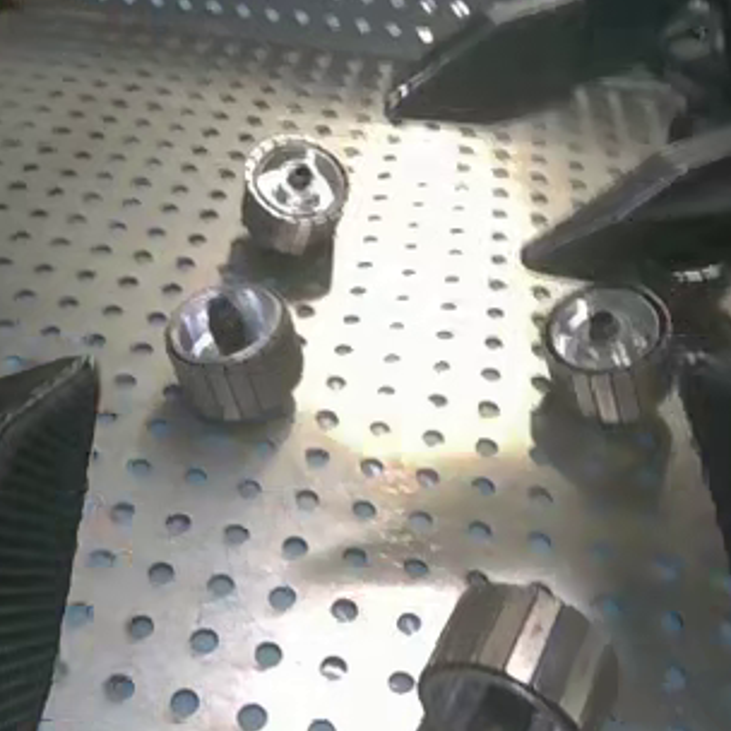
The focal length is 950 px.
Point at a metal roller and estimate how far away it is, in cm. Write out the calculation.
Position in the image: (518, 684)
Opposite edges: (438, 640), (602, 722)
Size in the image = sqrt((602 - 438)**2 + (722 - 640)**2) = 183 px
True size ~ 3.4 cm
Depth = focal length * true size / size in the image = 950 * 3.4 / 183 = 17.7 cm
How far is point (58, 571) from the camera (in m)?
0.09
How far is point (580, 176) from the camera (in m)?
0.39
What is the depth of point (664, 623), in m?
0.22
